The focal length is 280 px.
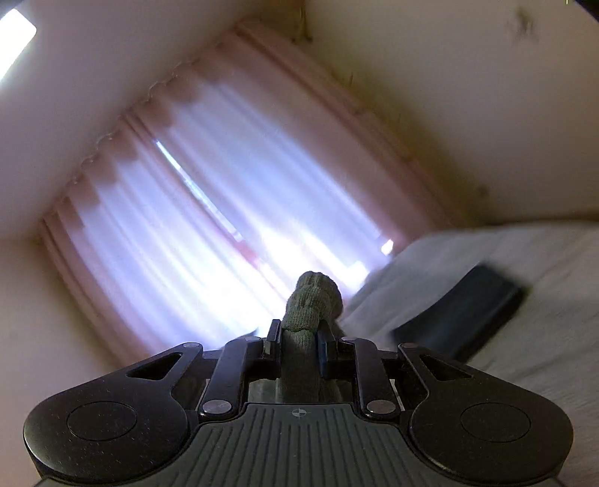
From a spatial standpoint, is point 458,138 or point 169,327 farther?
point 169,327

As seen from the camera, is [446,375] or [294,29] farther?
[294,29]

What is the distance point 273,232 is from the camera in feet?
5.105

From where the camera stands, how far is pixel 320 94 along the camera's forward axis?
146.1cm

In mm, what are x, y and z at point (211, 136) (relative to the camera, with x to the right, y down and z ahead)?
(-484, -677, 1476)

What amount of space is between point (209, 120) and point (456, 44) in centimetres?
138.4

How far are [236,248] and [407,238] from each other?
1.000 metres

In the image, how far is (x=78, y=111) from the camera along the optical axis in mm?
1102

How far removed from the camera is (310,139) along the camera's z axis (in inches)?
59.18

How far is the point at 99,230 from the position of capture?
146.2 centimetres

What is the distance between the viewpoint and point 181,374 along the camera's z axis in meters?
0.068

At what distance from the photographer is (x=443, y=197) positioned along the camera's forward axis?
1.578 metres

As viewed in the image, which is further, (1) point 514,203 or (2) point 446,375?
(1) point 514,203

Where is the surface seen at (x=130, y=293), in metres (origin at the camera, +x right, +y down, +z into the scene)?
(-1.030, 0.249, 1.525)

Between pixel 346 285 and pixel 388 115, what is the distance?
3.508 ft

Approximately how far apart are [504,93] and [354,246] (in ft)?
3.867

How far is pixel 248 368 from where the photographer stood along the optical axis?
78 millimetres
